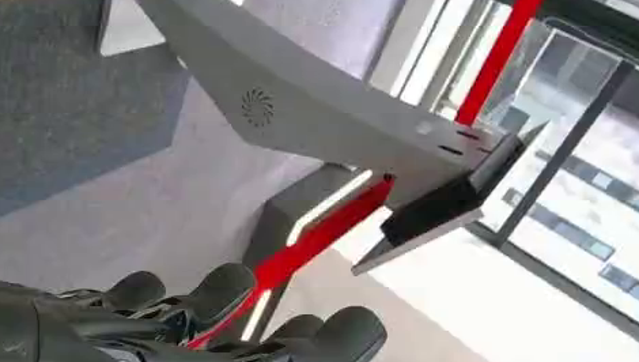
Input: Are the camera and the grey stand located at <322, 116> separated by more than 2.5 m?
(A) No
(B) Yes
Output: A
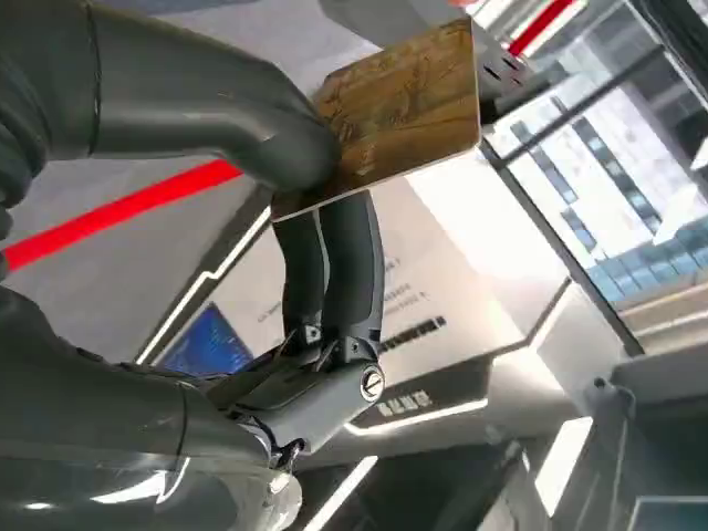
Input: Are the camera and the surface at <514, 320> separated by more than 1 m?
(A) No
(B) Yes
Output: B
